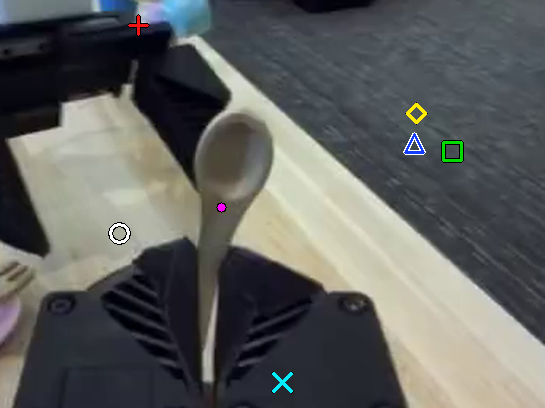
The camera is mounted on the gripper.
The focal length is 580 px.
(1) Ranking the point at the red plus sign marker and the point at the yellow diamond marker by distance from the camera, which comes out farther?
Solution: the point at the yellow diamond marker
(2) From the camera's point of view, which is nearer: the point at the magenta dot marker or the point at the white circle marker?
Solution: the point at the magenta dot marker
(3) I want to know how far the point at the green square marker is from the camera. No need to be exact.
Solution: 2487 millimetres
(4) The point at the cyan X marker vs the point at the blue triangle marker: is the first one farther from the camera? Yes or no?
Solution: no
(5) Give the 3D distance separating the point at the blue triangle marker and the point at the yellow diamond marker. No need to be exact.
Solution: 295 millimetres
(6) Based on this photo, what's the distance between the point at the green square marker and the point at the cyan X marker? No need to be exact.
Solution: 2488 millimetres
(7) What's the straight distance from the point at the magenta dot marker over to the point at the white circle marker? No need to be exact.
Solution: 275 millimetres
